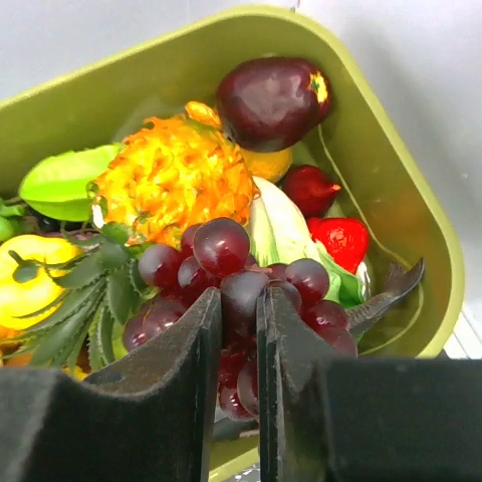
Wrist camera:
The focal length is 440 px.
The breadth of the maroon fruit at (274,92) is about 7.3 centimetres.
